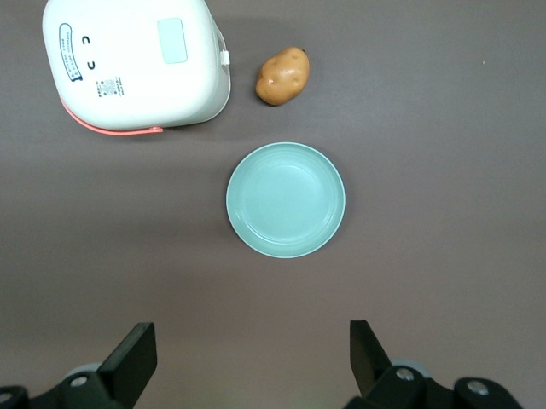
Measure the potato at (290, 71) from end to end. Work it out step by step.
Real span ≈ 8.9 cm
Opposite edges: (258, 93), (308, 60)
Apparent span = √((308 - 258)² + (93 - 60)²) = 60 px
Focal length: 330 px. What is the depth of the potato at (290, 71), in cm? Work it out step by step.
Depth = focal length · real span / apparent span = 330 · 8.9 / 60 = 49.0 cm
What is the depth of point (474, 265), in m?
0.590
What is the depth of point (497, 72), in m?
0.525
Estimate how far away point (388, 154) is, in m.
0.554
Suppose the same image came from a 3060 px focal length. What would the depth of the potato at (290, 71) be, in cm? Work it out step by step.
Depth = focal length · real span / apparent span = 3060 · 8.9 / 60 = 453.9 cm
